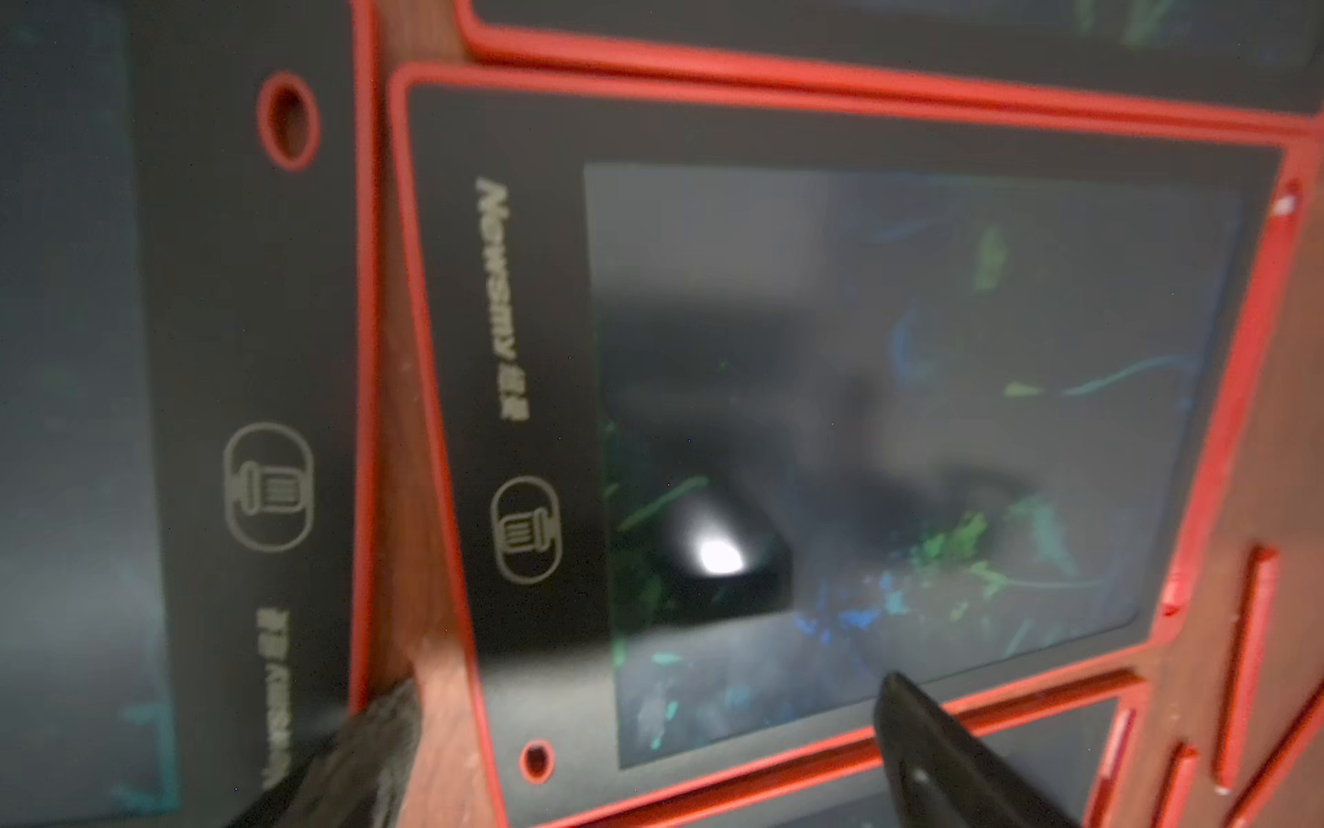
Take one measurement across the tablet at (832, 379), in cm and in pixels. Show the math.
True span ≈ 14.3 cm
Endpoints: (802, 752), (855, 99)
Span in the image = √((855 - 802)² + (752 - 99)²) = 655 px
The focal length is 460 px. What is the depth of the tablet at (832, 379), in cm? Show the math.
Depth = focal length × true span / span in the image = 460 × 14.3 / 655 = 10.0 cm
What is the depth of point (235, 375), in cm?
7.2
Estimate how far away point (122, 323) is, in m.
0.07
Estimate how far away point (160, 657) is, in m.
0.08
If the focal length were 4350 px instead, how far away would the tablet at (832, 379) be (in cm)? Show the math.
Depth = focal length × true span / span in the image = 4350 × 14.3 / 655 = 95.0 cm
